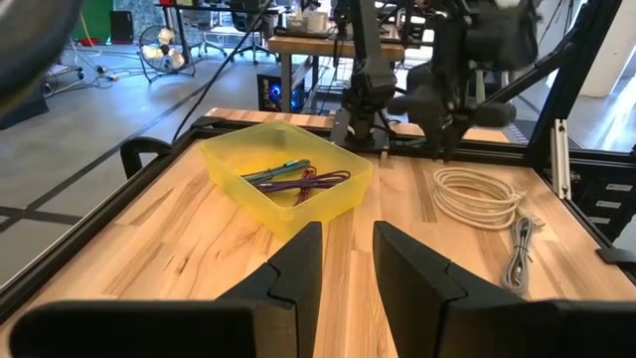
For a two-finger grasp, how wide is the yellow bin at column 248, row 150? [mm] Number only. 278
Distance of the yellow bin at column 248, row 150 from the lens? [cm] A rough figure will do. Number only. 64
